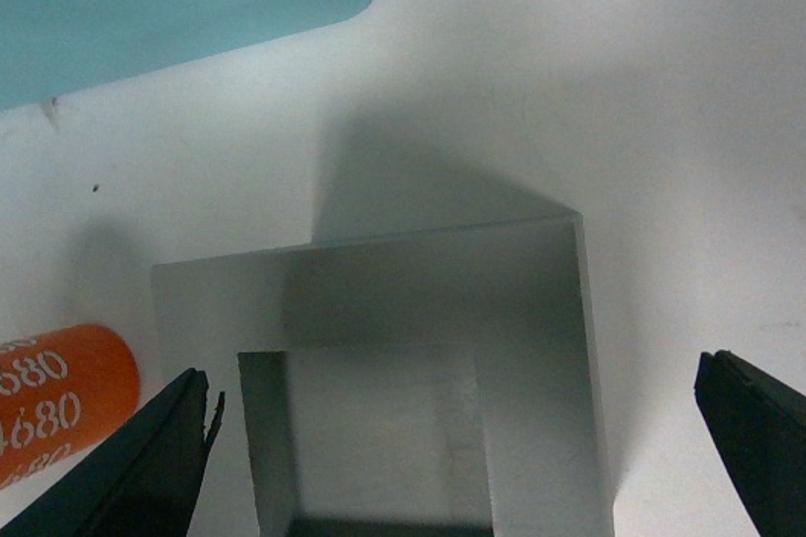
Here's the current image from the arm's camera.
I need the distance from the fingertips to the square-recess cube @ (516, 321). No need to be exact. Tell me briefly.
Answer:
0.02 m in a straight line.
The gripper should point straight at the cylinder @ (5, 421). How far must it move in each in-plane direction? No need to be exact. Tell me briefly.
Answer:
Go 0.12 m to the left and 0.07 m down.
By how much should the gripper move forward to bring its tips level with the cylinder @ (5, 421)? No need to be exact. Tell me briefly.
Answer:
About 0.05 m along the axis.
